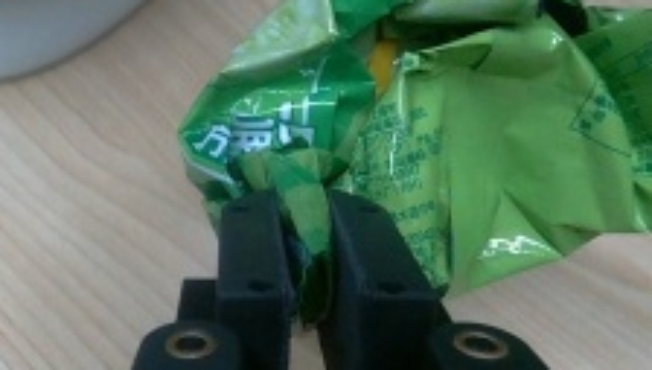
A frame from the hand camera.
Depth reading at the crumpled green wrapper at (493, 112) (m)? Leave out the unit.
0.129
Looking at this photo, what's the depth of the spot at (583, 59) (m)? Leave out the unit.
0.122
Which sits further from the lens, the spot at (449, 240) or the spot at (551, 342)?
spot at (551, 342)
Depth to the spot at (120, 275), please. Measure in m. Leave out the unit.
0.191
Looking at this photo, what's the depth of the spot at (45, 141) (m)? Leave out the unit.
0.214
